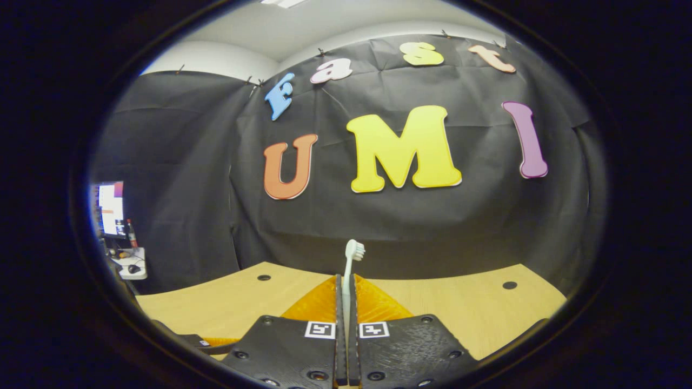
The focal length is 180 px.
From the camera, how far is the surface at 275,297? Round it. Answer in a sentence.
Answer:
The depth at the surface at 275,297 is 46 cm.
Based on this photo, what's the distance between the surface at 466,160 and the surface at 387,251? Round it. Answer in a sentence.
Answer:
From the surface at 466,160 to the surface at 387,251 it is 42 cm.
If I'm looking through this camera, how far away is the surface at 466,160? Round it. Answer in a sentence.
Answer:
The depth of the surface at 466,160 is 43 cm.
For this image, determine the depth of the surface at 387,251. Round it. Answer in a sentence.
Answer:
The camera's distance to the surface at 387,251 comes out to 55 cm.
Is the camera more than 30 cm away from the surface at 288,250? (yes/no)
Answer:
Yes.
Compared with the surface at 494,196, is the surface at 226,107 farther from the camera? (yes/no)
Answer:
Yes.
I want to know how far the surface at 243,301 is from the camera. Round it. Answer in a sentence.
Answer:
Measured from the camera, the surface at 243,301 is 40 cm away.
